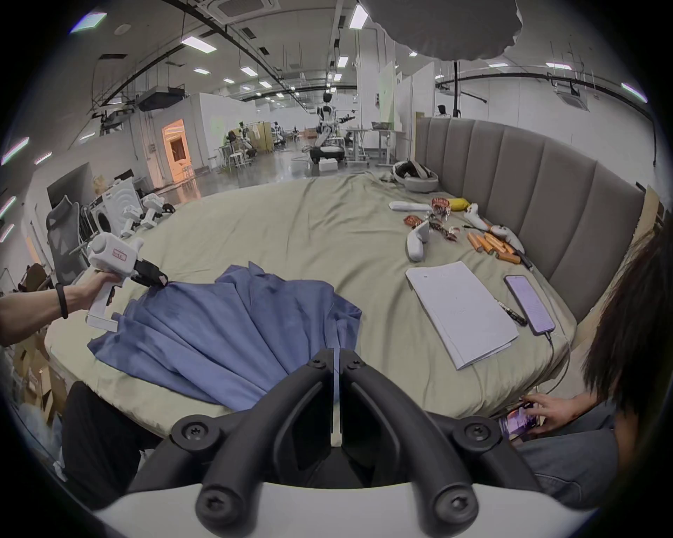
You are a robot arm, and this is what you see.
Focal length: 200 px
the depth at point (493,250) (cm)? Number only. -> 42.6
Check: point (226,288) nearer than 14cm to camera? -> nope
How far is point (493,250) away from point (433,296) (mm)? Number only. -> 283
